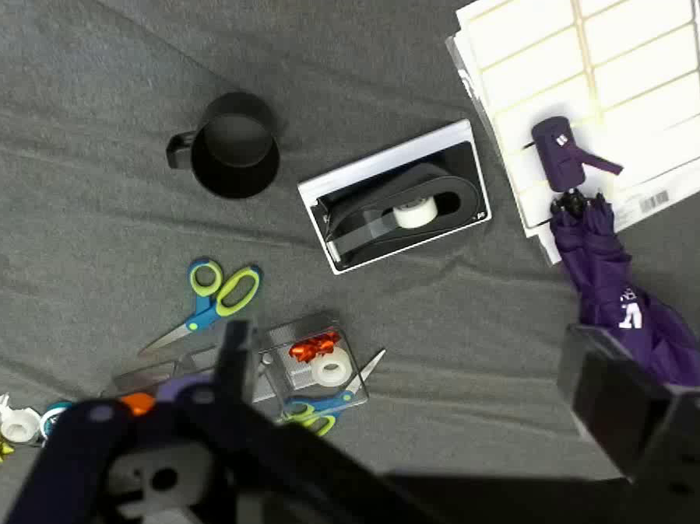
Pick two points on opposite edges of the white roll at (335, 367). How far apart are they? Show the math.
True size: about 5.7 cm
Opposite edges: (313, 379), (350, 360)
Apparent size = sqrt((350 - 313)^2 + (379 - 360)^2) = 42 px
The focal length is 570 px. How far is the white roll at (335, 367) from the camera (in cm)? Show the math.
Distance from the camera = focal length * true size / apparent size = 570 * 5.7 / 42 = 77.4 cm
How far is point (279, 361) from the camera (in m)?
0.773
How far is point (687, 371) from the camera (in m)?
0.726
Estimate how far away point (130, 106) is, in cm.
59.2
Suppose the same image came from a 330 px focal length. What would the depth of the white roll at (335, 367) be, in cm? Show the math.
Distance from the camera = focal length * true size / apparent size = 330 * 5.7 / 42 = 44.8 cm
